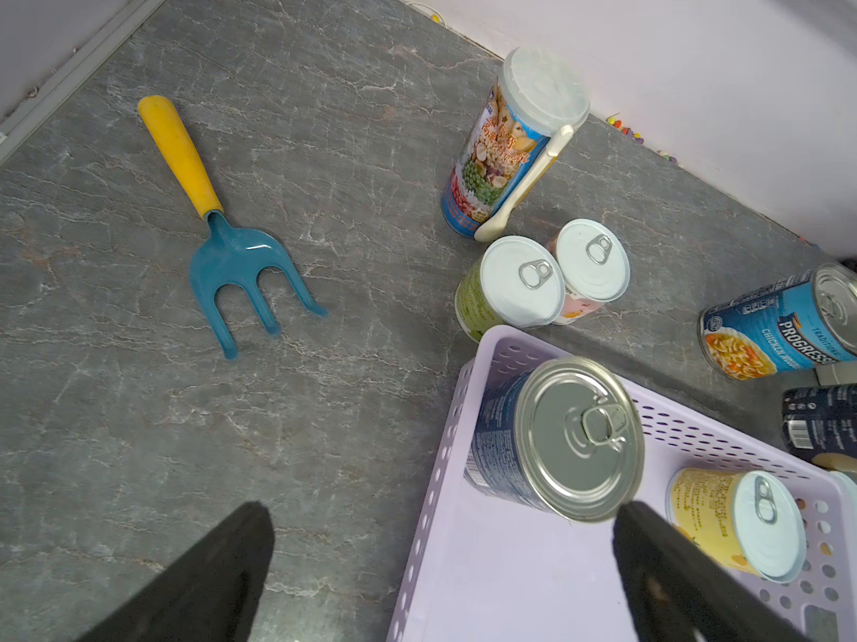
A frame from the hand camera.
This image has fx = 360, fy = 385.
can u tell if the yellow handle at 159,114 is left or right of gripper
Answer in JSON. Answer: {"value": "left"}
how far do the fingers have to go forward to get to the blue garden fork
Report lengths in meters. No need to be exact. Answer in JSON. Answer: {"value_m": 0.21}
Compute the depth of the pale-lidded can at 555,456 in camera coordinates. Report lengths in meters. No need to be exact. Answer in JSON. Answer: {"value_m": 0.20}
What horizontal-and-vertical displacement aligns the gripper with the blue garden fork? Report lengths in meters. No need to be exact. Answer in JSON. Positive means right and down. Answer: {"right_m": -0.15, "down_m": 0.00}
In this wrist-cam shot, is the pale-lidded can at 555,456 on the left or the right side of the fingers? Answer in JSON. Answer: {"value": "right"}
